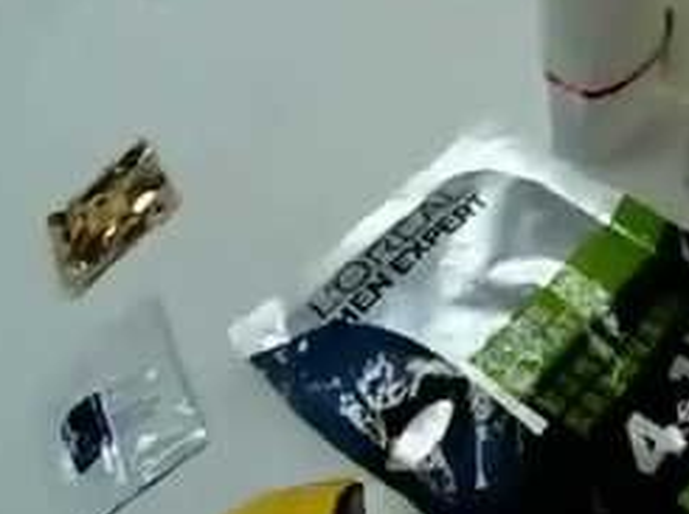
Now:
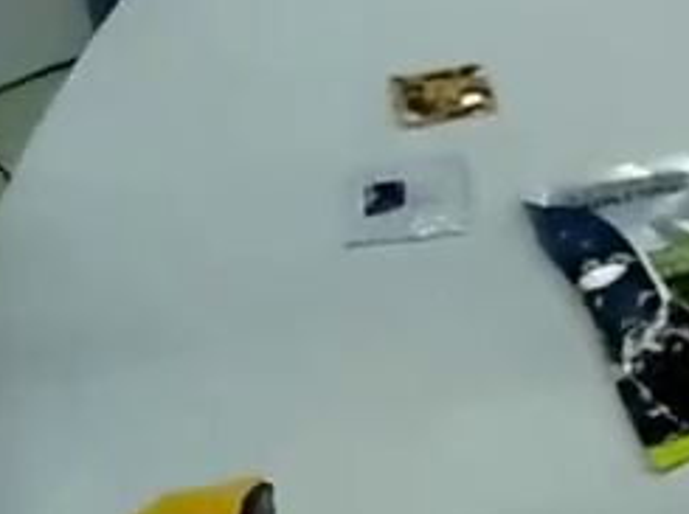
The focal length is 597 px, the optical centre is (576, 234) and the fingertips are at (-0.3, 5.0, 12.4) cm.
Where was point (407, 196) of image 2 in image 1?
[109, 417]
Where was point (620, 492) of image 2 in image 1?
out of view
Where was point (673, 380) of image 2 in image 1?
out of view
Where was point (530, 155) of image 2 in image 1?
[239, 263]
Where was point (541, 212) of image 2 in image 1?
[280, 360]
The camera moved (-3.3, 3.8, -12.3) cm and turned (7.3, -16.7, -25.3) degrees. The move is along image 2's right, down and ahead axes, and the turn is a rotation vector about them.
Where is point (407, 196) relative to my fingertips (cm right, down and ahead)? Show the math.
In image 1: (109, 417)
Lens distortion: too large to triangulate
Depth by eye ≈ 30.1 cm
Right of the camera ≈ -8.8 cm
Down from the camera ≈ -2.0 cm
From the fingertips = (right, down, depth) - fingertips = (-8.8, -2.0, 30.1) - (-0.3, 5.0, 12.4) = (-8.5, -7.0, 17.7) cm
Between the fingers? no
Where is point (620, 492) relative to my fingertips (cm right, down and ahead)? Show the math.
In image 1: out of view, so can't triangulate
Depth by eye ≈ 20.1 cm
Right of the camera ≈ 1.6 cm
Down from the camera ≈ 9.3 cm
From the fingertips = (right, down, depth) - fingertips = (1.6, 9.3, 20.1) - (-0.3, 5.0, 12.4) = (1.9, 4.3, 7.7) cm
Between the fingers? no
